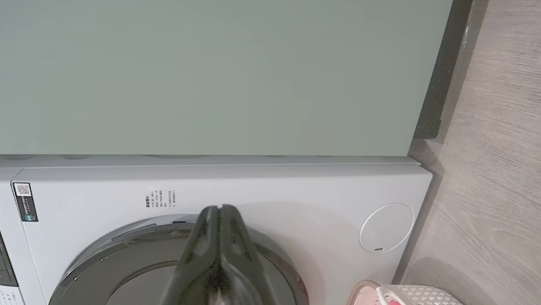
the spot at pixel (26,119) distance from viewpoint: 0.398 m
the spot at pixel (477,74) distance from viewpoint: 0.597 m
the spot at pixel (361,37) distance from viewpoint: 0.509 m
the spot at pixel (41,193) distance from viewpoint: 0.424 m
the spot at pixel (436,261) distance from viewpoint: 0.640 m
the spot at pixel (501,158) distance from viewpoint: 0.539 m
camera depth of the spot at pixel (375,276): 0.676 m
